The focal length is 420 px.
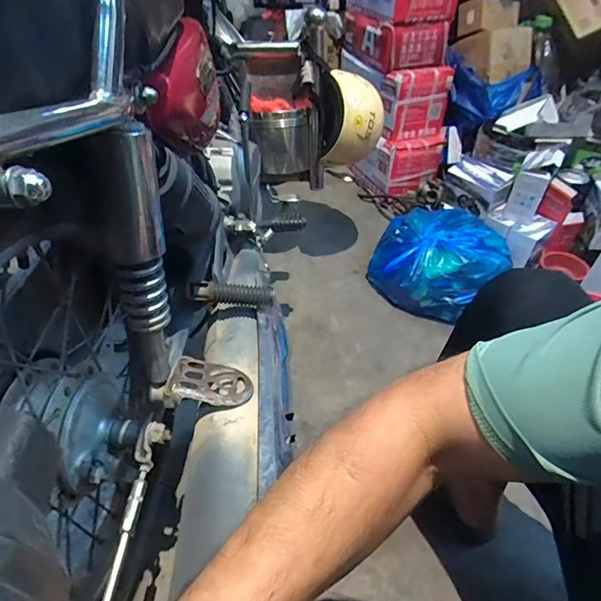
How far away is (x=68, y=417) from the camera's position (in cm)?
43.1

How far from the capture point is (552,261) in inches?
49.88

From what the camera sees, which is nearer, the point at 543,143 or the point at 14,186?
the point at 14,186

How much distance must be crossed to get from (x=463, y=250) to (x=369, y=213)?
50.8 centimetres

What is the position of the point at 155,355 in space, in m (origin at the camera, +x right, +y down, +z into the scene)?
(-0.158, 0.060, 0.459)

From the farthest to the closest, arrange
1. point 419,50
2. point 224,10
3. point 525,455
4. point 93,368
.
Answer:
1. point 419,50
2. point 224,10
3. point 93,368
4. point 525,455

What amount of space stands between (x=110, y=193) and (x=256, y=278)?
361 millimetres

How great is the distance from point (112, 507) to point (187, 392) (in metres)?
0.294

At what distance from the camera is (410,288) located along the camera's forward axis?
3.541 feet

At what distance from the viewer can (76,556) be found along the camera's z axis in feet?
1.800

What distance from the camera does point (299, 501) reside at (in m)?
0.249

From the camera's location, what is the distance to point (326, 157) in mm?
1057

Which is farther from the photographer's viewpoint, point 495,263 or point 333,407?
point 495,263

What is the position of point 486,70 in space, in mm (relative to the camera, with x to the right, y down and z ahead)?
(620, -767, 1399)

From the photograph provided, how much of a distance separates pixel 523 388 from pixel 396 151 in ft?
4.554

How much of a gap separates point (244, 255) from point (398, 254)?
48.0 centimetres

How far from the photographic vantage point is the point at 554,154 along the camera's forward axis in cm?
114.6

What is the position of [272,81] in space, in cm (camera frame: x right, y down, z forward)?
(-7.2, -56.0, 107.0)

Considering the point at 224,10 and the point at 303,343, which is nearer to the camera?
the point at 303,343

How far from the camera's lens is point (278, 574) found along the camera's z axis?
0.237 metres

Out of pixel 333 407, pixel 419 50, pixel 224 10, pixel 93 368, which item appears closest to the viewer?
pixel 93 368

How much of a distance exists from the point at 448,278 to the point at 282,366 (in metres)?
0.644

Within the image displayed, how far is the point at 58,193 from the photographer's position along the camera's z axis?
1.181 feet
